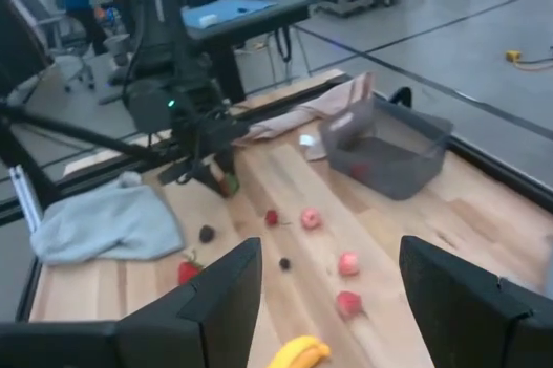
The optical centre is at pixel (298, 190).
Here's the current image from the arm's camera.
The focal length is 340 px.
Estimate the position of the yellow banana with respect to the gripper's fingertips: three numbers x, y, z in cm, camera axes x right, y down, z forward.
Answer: [-0.6, 14.9, 24.7]
